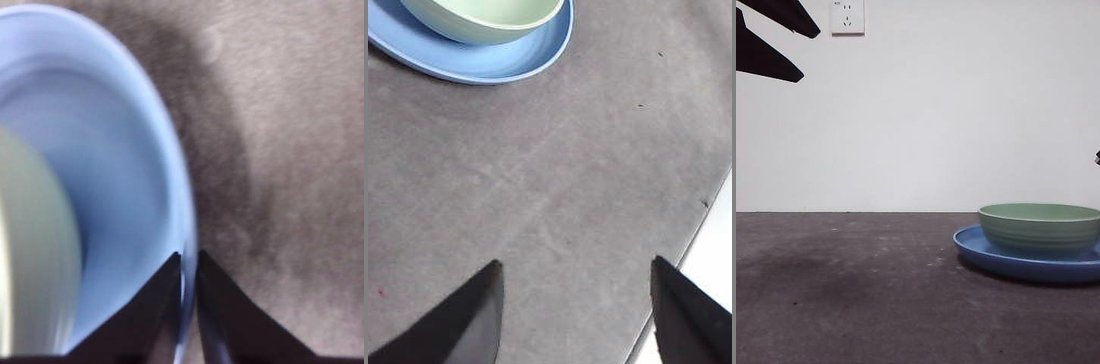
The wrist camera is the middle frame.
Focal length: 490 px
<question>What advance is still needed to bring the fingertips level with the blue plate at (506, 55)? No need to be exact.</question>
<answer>roughly 0.29 m</answer>
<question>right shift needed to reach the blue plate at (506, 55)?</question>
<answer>no</answer>
